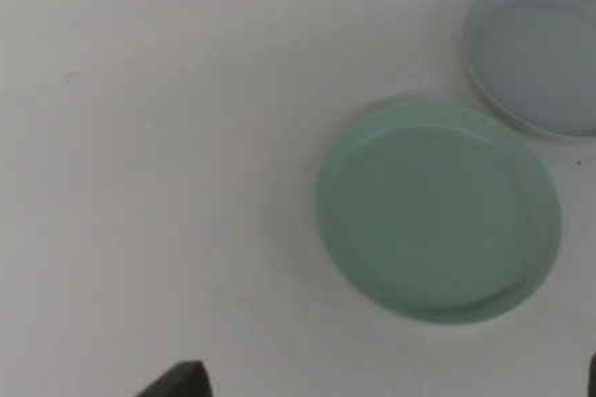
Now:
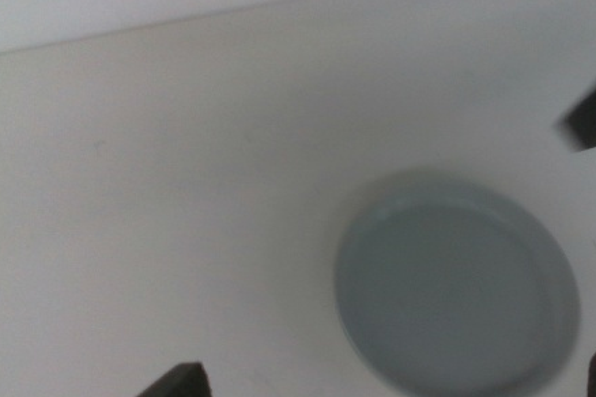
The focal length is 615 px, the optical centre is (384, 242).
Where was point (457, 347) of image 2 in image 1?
[442, 263]
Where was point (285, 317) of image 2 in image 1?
[271, 242]
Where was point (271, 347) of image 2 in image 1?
[259, 271]
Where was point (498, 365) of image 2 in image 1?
[483, 278]
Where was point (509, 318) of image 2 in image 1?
[493, 233]
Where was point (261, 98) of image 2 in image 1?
[236, 25]
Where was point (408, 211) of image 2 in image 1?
[390, 132]
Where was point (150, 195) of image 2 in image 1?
[128, 127]
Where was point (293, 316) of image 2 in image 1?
[279, 241]
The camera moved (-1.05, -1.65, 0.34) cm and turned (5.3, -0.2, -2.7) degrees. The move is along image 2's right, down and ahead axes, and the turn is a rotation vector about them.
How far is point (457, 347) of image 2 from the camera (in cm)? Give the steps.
Same point in image 1: (442, 263)
Lens distortion: small
Corrected for the turn = (442, 263) rotated by (-5.3, 0.2, 2.7) degrees = (442, 323)
Parallax in y = 323 − 347 = -24 px
Pixels from centre = 323 − 242 = 81 px
Depth = (focal length × move down − pixels from centre × move ahead) / parallax = (615 × (-1.65) − 81 × 0.34) / (-24) = (-1014.75 − 27.54) / (-24) = -1042.29 / (-24) = 43.4 cm
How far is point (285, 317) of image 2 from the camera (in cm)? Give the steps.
Same point in image 1: (271, 242)
Lens distortion: small
Corrected for the turn = (271, 242) rotated by (-5.3, 0.2, 2.7) degrees = (272, 294)
Parallax in y = 294 − 317 = -23 px
Pixels from centre = 294 − 242 = 52 px
Depth = (focal length × move down − pixels from centre × move ahead) / parallax = (615 × (-1.65) − 52 × 0.34) / (-23) = (-1014.75 − 17.68) / (-23) = -1032.43 / (-23) = 44.9 cm
